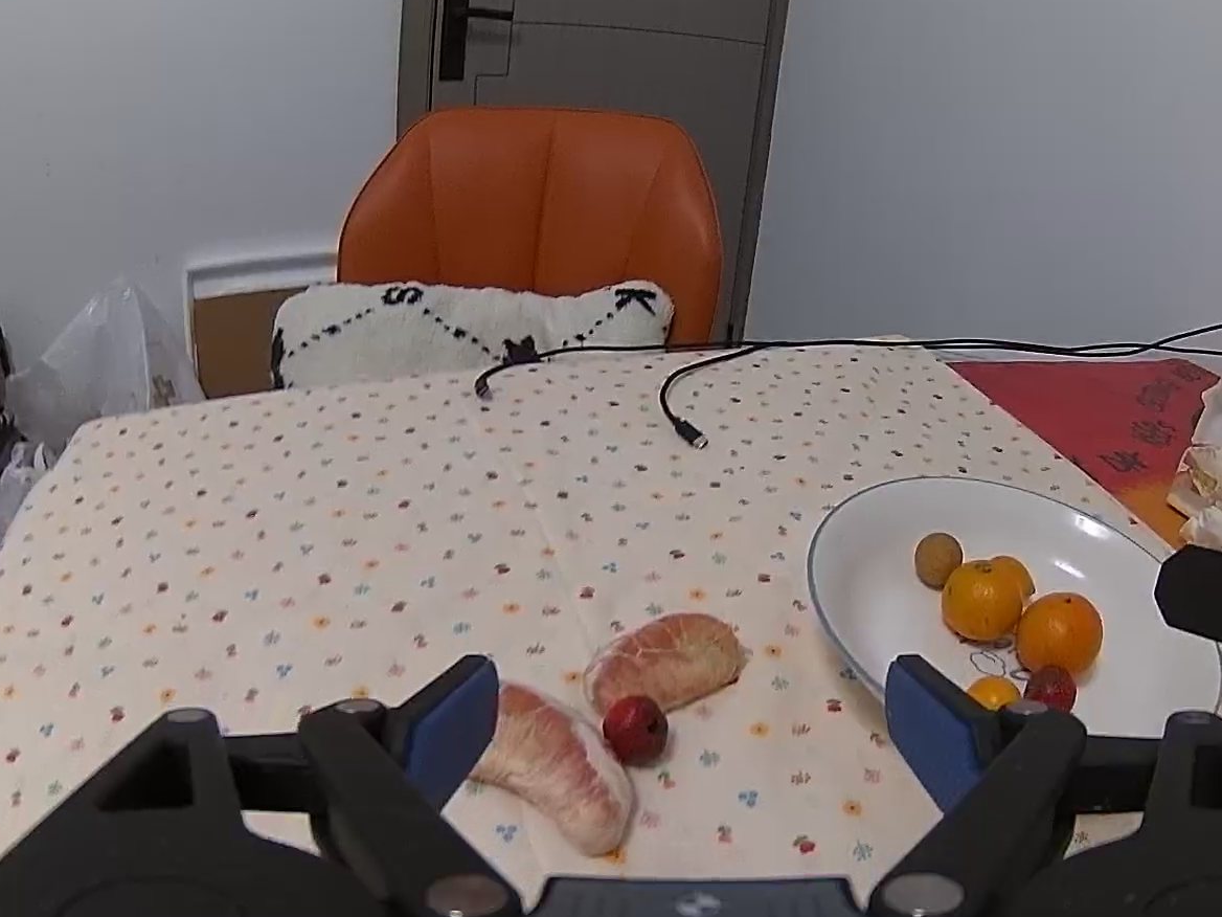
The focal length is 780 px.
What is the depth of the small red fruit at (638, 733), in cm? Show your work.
Physical size ≈ 2.6 cm
Edges: (621, 699), (652, 761)
Apparent size = sqrt((652 - 621)^2 + (761 - 699)^2) = 69 px
Distance from the camera = focal length * physical size / apparent size = 780 * 2.6 / 69 = 29.4 cm
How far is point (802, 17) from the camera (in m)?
1.582
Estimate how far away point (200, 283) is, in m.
1.419
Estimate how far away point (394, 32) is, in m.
1.357
